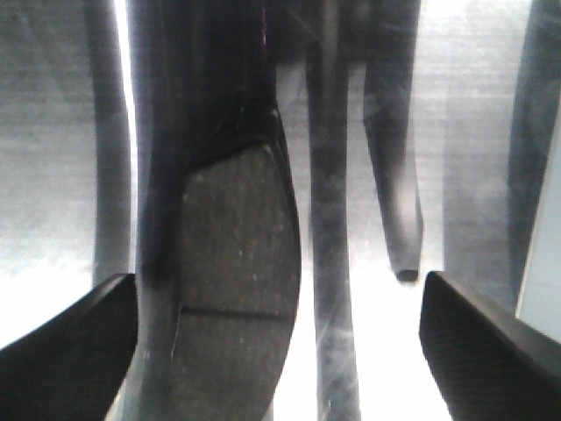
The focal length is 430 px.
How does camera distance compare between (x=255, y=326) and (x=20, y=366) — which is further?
(x=255, y=326)

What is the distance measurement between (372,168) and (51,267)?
0.107 metres

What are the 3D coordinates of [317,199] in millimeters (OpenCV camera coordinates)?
(11, 1, 133)

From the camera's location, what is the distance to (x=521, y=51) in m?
0.119

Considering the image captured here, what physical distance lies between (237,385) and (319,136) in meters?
0.079

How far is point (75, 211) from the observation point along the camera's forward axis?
135 mm

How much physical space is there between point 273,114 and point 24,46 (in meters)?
0.072

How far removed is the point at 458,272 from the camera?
140 mm

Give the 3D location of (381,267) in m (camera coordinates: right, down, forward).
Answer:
(0.033, 0.023, 0.141)

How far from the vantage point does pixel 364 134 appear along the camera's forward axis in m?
0.126

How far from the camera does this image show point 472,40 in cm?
11.8

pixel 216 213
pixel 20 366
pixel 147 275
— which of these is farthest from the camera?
pixel 147 275

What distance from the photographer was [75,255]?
139 millimetres

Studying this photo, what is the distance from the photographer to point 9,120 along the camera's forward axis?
0.414 feet

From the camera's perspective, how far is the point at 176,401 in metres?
0.132

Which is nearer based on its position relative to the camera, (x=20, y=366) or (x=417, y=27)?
(x=20, y=366)

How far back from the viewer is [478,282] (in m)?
0.142

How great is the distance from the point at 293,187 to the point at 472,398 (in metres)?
0.068

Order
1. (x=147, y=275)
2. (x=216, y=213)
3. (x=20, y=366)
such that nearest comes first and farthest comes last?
(x=20, y=366), (x=216, y=213), (x=147, y=275)

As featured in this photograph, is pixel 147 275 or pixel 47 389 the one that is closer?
pixel 47 389

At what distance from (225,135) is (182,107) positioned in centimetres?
1.6

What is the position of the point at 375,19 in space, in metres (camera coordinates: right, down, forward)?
(0.025, -0.047, 0.115)
